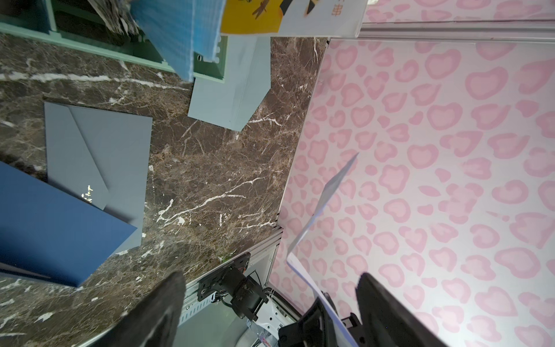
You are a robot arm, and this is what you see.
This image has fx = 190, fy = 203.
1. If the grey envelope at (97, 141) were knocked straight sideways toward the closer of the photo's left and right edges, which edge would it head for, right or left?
left
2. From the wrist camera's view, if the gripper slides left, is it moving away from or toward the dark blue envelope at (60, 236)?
toward
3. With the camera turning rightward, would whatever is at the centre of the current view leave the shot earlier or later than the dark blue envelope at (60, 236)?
later
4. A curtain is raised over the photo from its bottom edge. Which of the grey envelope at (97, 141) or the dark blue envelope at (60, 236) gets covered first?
the dark blue envelope
